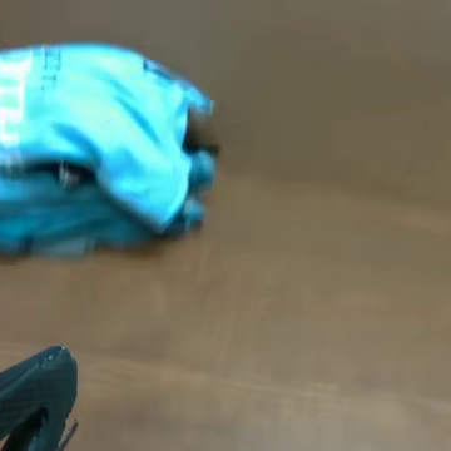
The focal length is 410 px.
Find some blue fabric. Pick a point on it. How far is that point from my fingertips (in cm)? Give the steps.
Where the fingertips would meet: at (267, 370), depth ≈ 9.5 cm
Blue fabric: at (79, 105), depth ≈ 34.6 cm
Ahead = object depth - fingertip depth = 34.6 - 9.5 = 25.1 cm
Right of the fingertips ≈ -16.3 cm
Down from the fingertips ≈ -13.7 cm
Straight-line distance = √(ahead² + right² + down²) = √(25.1² + (-16.3)² + (-13.7)²) = 32.9 cm
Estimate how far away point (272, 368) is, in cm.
30.9
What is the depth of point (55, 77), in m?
0.360
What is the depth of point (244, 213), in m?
0.508
